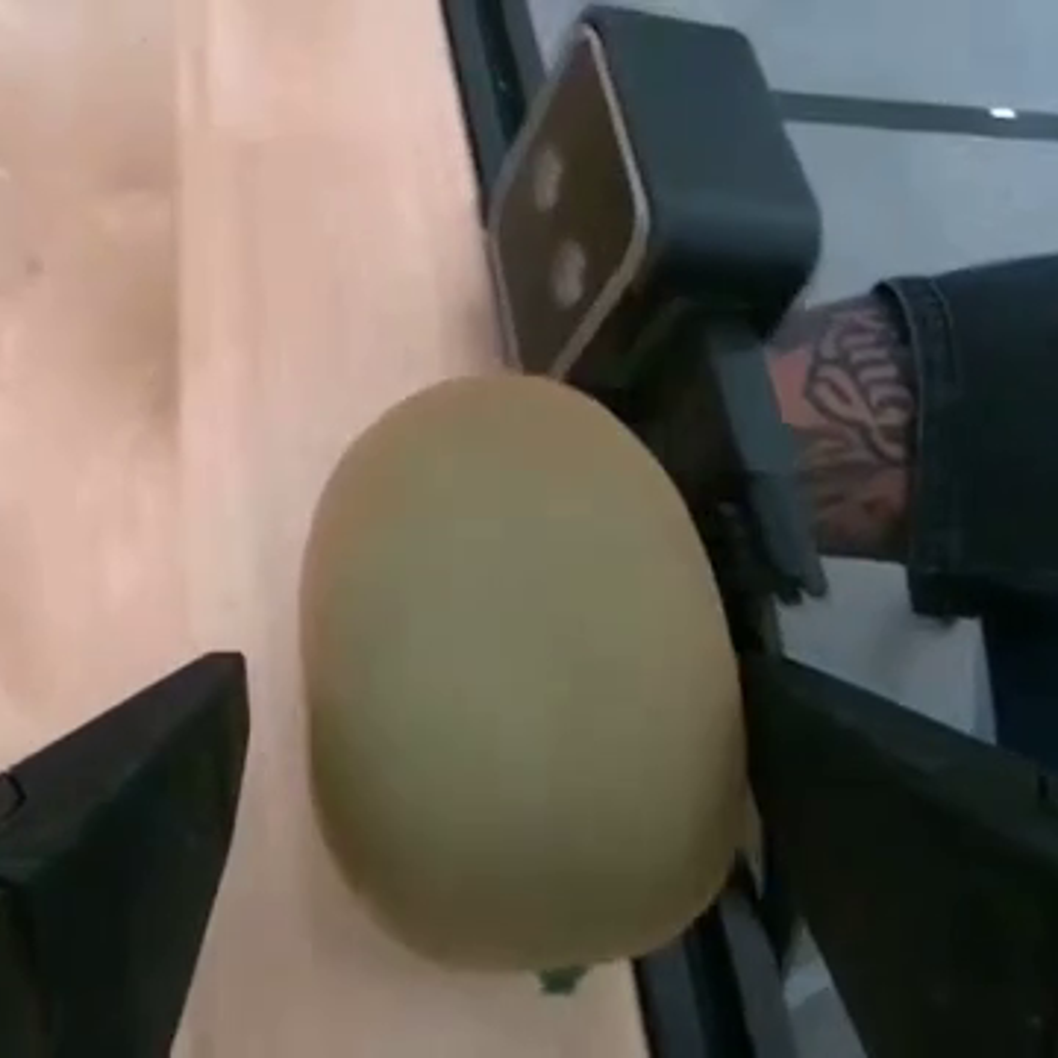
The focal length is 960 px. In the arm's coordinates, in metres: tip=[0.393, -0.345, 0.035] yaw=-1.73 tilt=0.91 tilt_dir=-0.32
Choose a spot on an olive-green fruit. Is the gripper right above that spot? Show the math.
Olive-green fruit: at (527, 706)
Going straight down, the gripper lands at: (501, 704)
Gap right in the picture ≈ -0.001 m
Gap up in the picture ≈ -0.005 m
Picture right, in the arm's axes = (cos(yaw), sin(yaw)) = (cos(-1.73), sin(-1.73)) = (-0.159, -0.987)
Picture up, in the arm's axes = (-sin(yaw), cos(yaw)) = (0.987, -0.159)
Move = gap right × picture right + gap up × picture up = -0.001 × (-0.159, -0.987) + (-0.005) × (0.987, -0.159) = (-0.005, 0.002) m
Target = tip + move = (0.393, -0.345) + (-0.005, 0.002) = (0.388, -0.343) m
Length of the move = √((-0.005)² + 0.002²) = 0.005 m
Lined up (within 0.02 m)? 0.005 < 0.02, so yes
